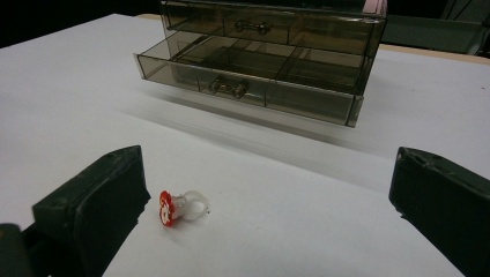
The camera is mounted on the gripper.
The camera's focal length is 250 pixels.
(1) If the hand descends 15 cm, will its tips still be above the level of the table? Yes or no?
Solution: No.
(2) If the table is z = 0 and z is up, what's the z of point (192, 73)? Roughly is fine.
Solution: 5 cm.
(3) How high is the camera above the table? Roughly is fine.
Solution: 16 cm.
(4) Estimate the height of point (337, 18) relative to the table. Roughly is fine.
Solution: 10 cm.
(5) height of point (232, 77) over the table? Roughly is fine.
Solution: 6 cm.
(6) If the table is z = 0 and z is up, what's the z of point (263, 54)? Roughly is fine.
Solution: 6 cm.
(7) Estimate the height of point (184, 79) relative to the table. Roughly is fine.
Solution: 5 cm.
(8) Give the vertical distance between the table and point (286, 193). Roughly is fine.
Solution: 0 cm.
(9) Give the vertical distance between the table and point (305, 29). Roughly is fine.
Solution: 9 cm.
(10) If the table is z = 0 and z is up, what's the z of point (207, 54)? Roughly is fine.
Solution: 5 cm.
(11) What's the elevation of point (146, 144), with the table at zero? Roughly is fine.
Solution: 0 cm.
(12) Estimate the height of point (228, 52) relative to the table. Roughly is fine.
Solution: 5 cm.
